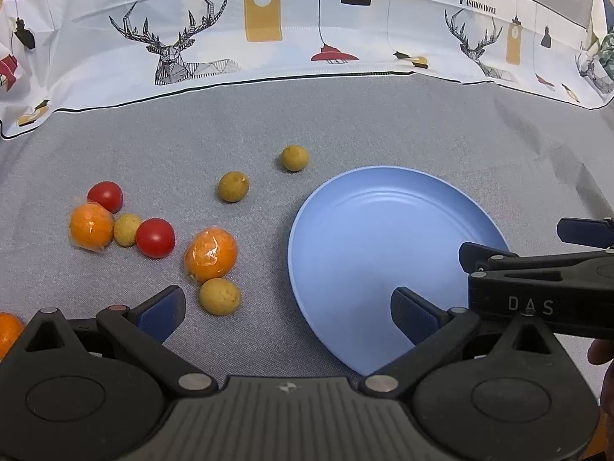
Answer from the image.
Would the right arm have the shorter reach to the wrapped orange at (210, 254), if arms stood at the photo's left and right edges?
no
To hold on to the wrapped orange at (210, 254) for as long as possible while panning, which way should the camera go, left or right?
left
